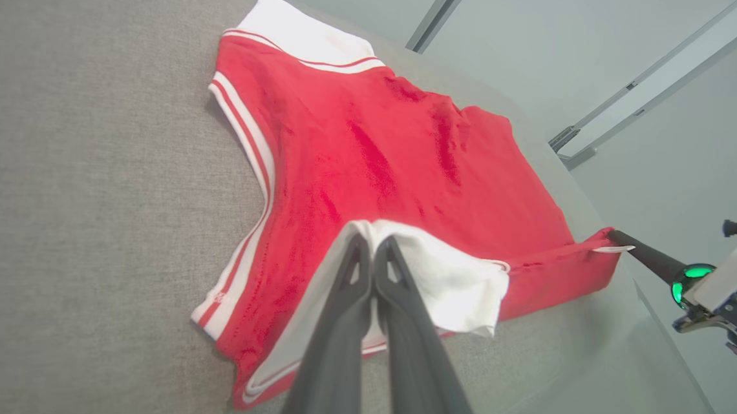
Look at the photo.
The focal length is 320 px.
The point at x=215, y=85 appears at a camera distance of 19.5 centimetres.
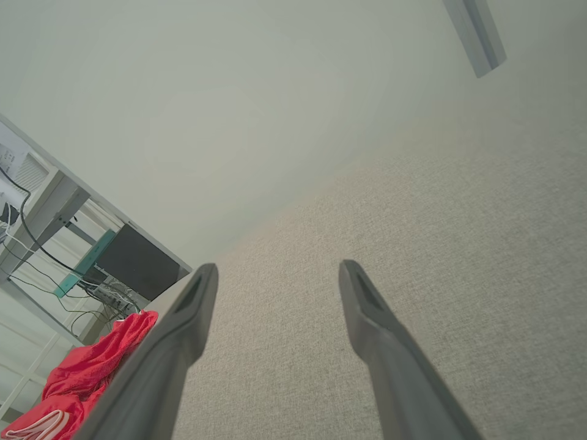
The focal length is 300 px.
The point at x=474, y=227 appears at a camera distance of 22.5 centimetres.
